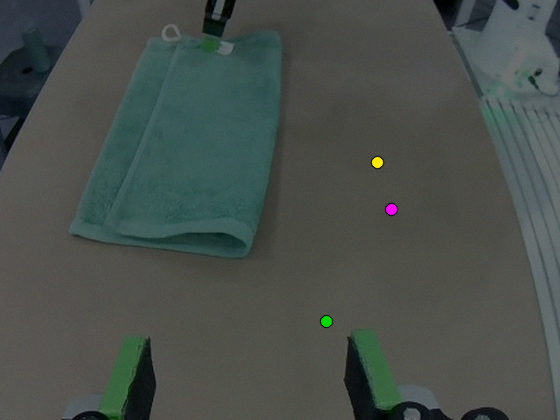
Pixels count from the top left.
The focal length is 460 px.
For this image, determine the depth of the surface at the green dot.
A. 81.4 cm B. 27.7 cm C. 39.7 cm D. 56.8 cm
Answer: C.
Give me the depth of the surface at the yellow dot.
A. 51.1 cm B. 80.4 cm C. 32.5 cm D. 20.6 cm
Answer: A.
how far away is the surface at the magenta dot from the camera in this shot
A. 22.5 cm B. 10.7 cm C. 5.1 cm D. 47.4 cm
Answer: D.
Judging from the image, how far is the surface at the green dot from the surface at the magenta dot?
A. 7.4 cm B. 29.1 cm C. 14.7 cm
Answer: C.
